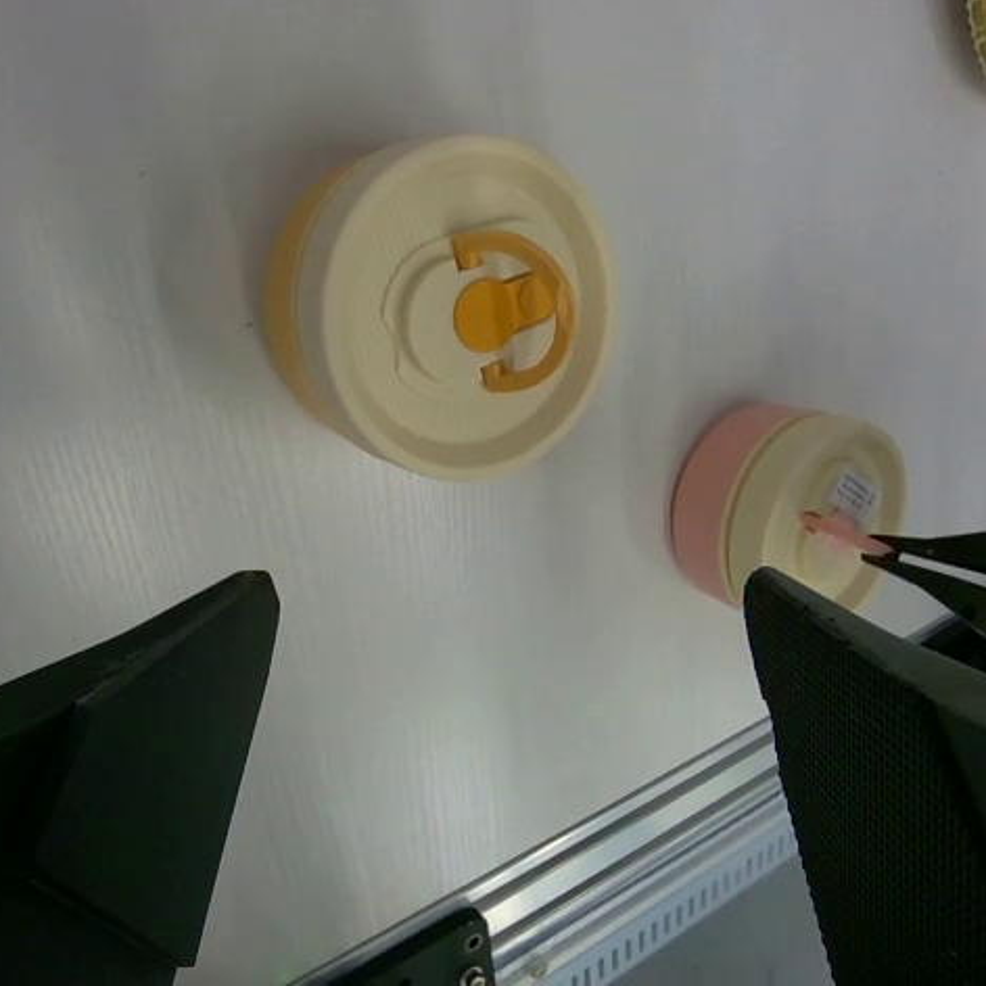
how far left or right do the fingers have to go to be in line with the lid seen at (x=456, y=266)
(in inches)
0.6 inches to the left
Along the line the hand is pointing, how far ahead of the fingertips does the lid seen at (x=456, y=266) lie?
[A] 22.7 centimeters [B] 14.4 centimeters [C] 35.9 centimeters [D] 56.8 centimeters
[B] 14.4 centimeters
